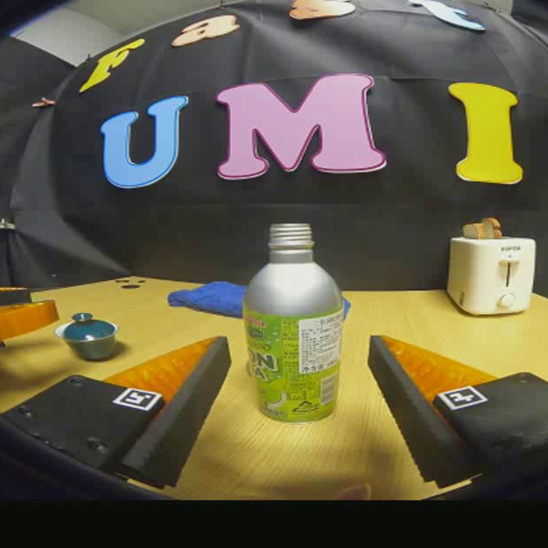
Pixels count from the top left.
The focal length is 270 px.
<question>Suppose the white toaster @ column 491, row 261 and a cup placed at the exact middle of the image trade positions. Which way does the cup travel, right or left?
(A) left
(B) right</question>
<answer>B</answer>
<question>Compared with the spot now at the image centre, does the white toaster @ column 491, row 261 slip out of the picture later or earlier when the camera turns left?
(A) later
(B) earlier</question>
<answer>B</answer>
<question>Would the lens need a longer focus distance for the bottle @ column 292, row 299 than for the white toaster @ column 491, row 261?
(A) yes
(B) no</question>
<answer>B</answer>
